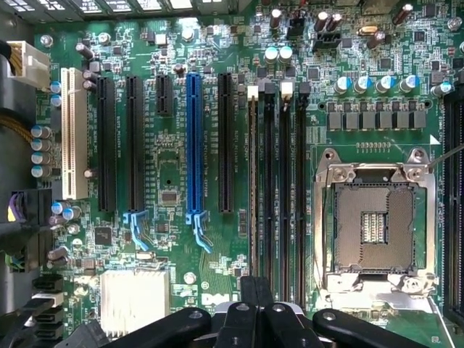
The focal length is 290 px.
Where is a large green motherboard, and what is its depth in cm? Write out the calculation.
Position in the image: (263, 157)
Edge pixels: (87, 173), (441, 173)
Apparent span = 441 - 87 = 354 px
True span ~ 23.1 cm
Distance = focal length * true span / apparent span = 290 * 23.1 / 354 = 18.9 cm
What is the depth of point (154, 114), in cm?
19.6
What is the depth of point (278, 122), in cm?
18.8
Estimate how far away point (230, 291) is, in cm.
19.4
